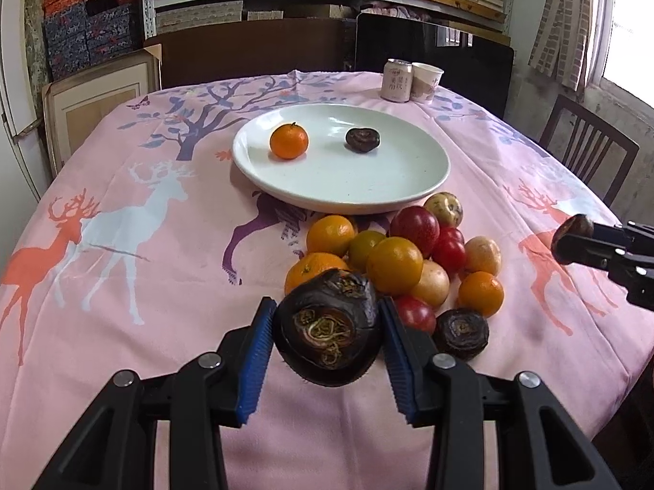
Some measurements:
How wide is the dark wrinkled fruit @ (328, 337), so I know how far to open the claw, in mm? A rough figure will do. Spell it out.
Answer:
Forty millimetres.
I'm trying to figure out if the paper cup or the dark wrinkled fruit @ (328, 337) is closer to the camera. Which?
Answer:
The dark wrinkled fruit.
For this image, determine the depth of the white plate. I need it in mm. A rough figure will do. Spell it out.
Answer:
Three hundred twenty millimetres.
